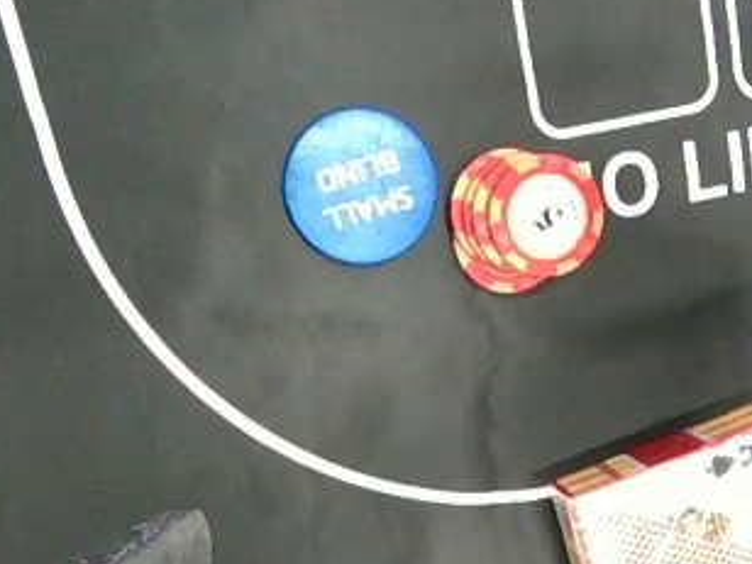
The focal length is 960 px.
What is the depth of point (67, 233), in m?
0.29
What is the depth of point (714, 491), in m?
0.35
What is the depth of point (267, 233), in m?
0.31
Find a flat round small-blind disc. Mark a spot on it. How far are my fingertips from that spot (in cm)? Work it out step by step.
Where the fingertips would meet: pixel (487, 539), depth ≈ 14.9 cm
Flat round small-blind disc: pixel (357, 184), depth ≈ 30.6 cm
Forward = object depth - fingertip depth = 30.6 - 14.9 = 15.7 cm
Right of the fingertips ≈ -4.4 cm
Down from the fingertips ≈ -9.4 cm
Distance = sqrt(forward^2 + right^2 + down^2) = sqrt(15.7^2 + (-4.4)^2 + (-9.4)^2) = 18.8 cm
